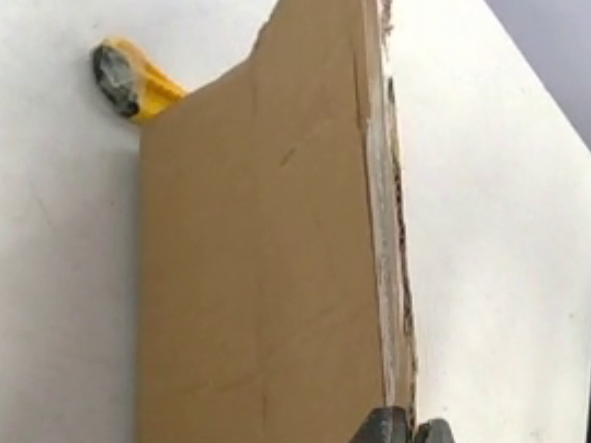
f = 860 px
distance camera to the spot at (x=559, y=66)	78 centimeters
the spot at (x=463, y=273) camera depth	53 centimeters
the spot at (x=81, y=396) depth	32 centimeters
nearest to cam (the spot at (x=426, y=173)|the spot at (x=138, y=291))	the spot at (x=138, y=291)
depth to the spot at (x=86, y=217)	35 centimeters
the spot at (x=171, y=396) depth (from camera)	31 centimeters
